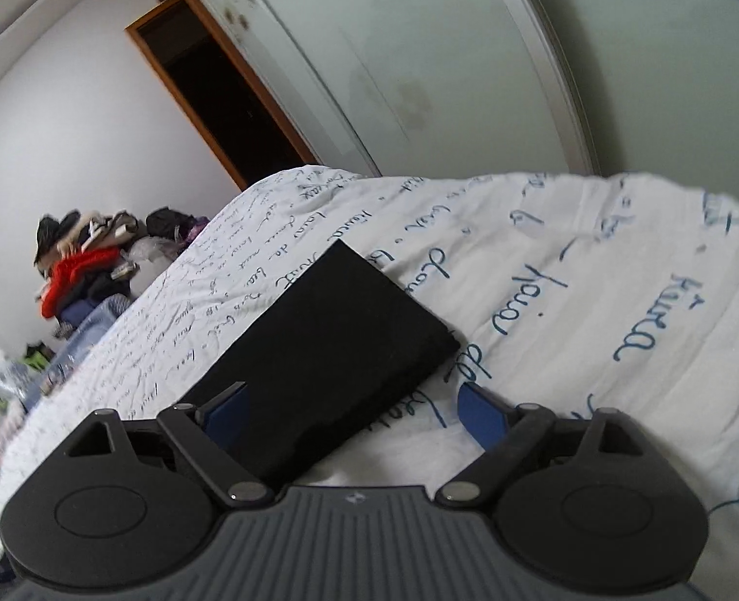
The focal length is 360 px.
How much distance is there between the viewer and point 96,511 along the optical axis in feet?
0.130

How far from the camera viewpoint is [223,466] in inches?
2.50

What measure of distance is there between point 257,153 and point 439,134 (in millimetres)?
3204

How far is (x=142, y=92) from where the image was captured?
7.017 ft

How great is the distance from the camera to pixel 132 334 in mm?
463

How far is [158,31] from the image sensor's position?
2.086 m

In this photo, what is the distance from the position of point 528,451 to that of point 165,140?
3119mm

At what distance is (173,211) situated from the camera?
2472 mm

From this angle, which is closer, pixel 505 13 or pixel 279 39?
pixel 505 13

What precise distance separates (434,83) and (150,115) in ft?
8.948

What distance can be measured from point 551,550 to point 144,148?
3.151 m

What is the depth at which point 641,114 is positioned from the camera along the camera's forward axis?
0.317 metres

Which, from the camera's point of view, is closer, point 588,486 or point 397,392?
point 588,486

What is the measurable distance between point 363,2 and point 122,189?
105.44 inches

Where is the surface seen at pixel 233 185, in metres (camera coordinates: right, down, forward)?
(-1.122, -0.957, 2.761)

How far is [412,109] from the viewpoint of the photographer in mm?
691

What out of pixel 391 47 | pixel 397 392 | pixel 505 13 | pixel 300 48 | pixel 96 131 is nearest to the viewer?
pixel 397 392

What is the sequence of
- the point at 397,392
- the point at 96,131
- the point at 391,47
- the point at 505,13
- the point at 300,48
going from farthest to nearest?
the point at 96,131 → the point at 300,48 → the point at 391,47 → the point at 505,13 → the point at 397,392

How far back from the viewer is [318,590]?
0.035 m

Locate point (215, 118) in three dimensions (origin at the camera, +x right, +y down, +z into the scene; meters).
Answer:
(-1.367, -1.639, 2.754)

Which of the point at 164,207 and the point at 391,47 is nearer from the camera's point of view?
the point at 391,47

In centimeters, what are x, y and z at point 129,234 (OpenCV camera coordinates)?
(-173.1, -48.2, 218.4)

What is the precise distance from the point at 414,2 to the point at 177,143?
267.8cm
